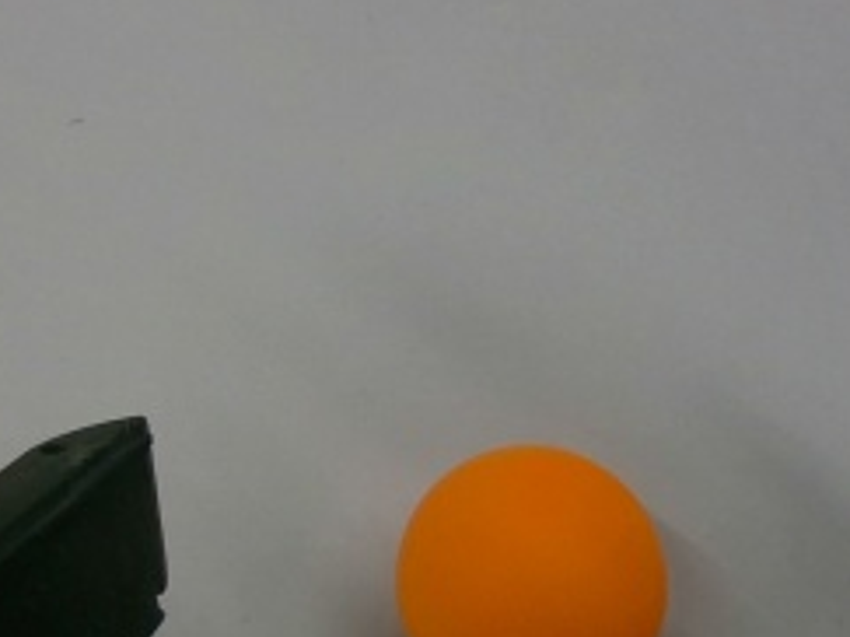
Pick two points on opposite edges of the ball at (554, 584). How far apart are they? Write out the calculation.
Real size ≈ 3.9 cm
Edges: (397, 584), (666, 584)
Size in the image = 666 − 397 = 269 px
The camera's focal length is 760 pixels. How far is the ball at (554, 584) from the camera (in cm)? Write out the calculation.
Depth = focal length × real size ÷ size in the image = 760 × 3.9 ÷ 269 = 11.0 cm
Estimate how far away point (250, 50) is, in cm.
19.5
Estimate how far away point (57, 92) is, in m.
0.187
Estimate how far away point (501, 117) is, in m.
0.186
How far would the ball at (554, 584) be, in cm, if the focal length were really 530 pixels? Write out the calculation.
Depth = focal length × real size ÷ size in the image = 530 × 3.9 ÷ 269 = 7.7 cm
